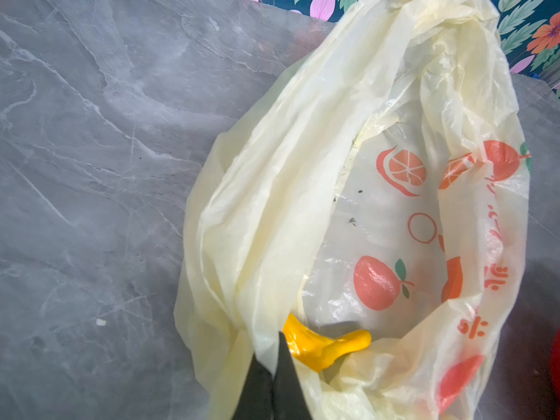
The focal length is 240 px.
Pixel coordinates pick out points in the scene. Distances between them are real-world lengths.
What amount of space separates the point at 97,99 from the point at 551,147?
664 millimetres

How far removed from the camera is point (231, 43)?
0.291 m

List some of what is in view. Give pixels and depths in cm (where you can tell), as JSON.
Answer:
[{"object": "bag", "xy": [314, 145]}, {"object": "banana", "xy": [326, 345], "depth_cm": 15.8}]

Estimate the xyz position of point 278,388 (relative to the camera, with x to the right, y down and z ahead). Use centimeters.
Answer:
(0.0, 4.7, 6.6)

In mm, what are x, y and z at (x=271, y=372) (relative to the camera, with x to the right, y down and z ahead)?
(-3, 48, 73)

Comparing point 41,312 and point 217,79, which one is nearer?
point 41,312

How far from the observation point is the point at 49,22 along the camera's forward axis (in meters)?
0.226

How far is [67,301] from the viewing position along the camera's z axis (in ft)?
0.463

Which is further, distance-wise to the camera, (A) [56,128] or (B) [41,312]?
(A) [56,128]

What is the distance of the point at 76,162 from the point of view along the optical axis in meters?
0.177

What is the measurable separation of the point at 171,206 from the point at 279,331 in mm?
139

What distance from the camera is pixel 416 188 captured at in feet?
0.817

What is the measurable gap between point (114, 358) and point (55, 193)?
116 millimetres

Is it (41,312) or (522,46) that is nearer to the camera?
(41,312)

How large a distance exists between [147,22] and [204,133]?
0.521 feet

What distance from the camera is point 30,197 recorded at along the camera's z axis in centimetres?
15.9

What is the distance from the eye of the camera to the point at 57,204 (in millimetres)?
161

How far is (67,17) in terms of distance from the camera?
235 mm
